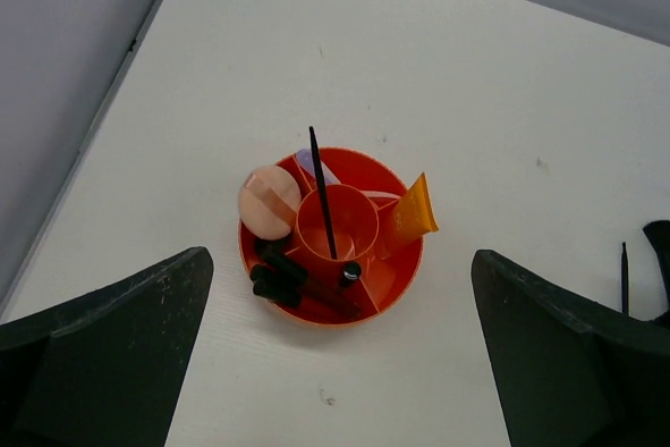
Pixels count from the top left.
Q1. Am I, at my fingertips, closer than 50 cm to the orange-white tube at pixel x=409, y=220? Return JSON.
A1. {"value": true}

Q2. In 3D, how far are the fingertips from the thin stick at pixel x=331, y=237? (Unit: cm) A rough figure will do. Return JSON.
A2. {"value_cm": 21}

